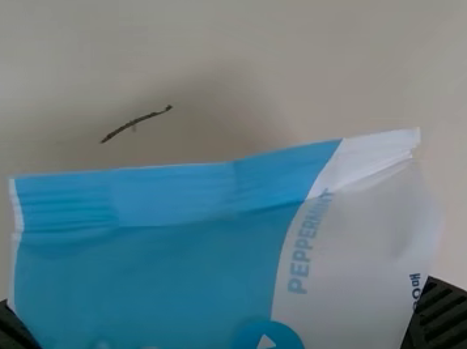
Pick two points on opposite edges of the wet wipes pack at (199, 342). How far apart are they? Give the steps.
Actual size ≈ 6.4 cm
Edges: (38, 342), (402, 342)
Size in the image = 402 − 38 = 364 px
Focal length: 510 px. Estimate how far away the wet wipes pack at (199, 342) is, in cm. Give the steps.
Depth = focal length × actual size / size in the image = 510 × 6.4 / 364 = 9.0 cm
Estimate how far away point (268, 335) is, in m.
0.09
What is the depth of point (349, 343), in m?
0.09
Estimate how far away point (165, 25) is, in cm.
14.4
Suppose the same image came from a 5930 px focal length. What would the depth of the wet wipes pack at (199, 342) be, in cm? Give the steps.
Depth = focal length × actual size / size in the image = 5930 × 6.4 / 364 = 104.3 cm
